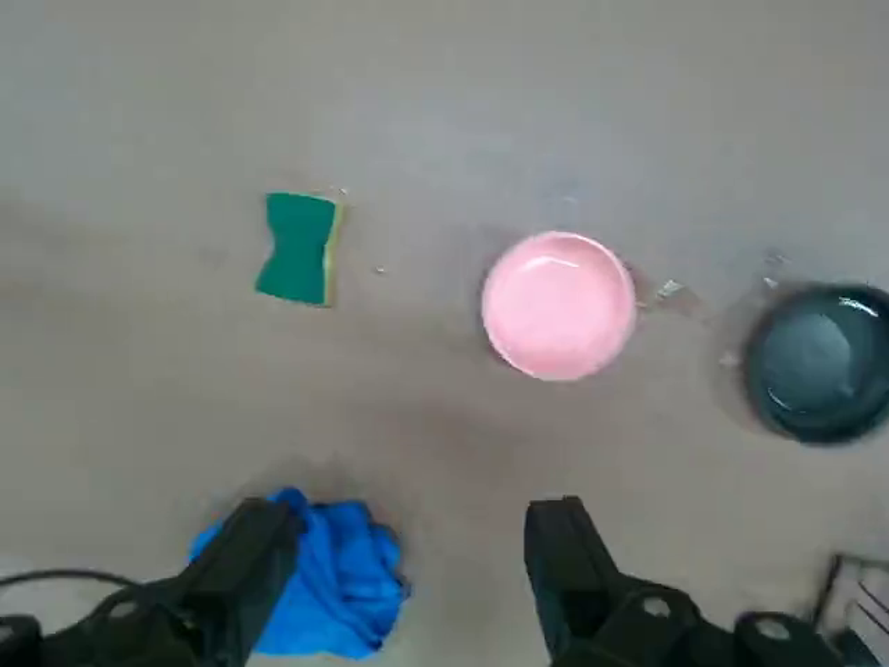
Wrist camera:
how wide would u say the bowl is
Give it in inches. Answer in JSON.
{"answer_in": 5.6}
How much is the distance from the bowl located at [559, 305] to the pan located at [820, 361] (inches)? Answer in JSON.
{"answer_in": 10.9}
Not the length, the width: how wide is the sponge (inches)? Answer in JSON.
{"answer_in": 2.5}
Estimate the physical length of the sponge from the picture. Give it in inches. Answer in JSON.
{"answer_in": 4.1}
